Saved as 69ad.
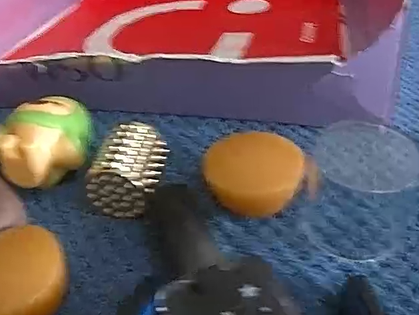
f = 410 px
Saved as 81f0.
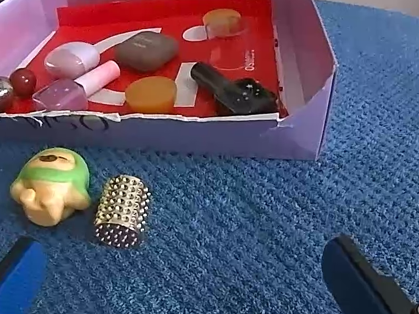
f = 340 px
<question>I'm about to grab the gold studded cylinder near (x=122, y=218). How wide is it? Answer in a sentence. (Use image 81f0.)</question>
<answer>The span of the gold studded cylinder near (x=122, y=218) from edge to edge is 2.5 cm.</answer>
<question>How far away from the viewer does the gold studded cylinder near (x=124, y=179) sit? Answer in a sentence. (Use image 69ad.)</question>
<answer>Relative to the camera, the gold studded cylinder near (x=124, y=179) sits at a depth of 14.0 cm.</answer>
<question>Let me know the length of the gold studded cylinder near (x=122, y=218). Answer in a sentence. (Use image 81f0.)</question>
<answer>The true length of the gold studded cylinder near (x=122, y=218), not its pixel size, is 3.8 cm.</answer>
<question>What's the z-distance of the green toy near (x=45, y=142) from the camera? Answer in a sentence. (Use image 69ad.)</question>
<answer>The camera's distance to the green toy near (x=45, y=142) comes out to 14.7 cm.</answer>
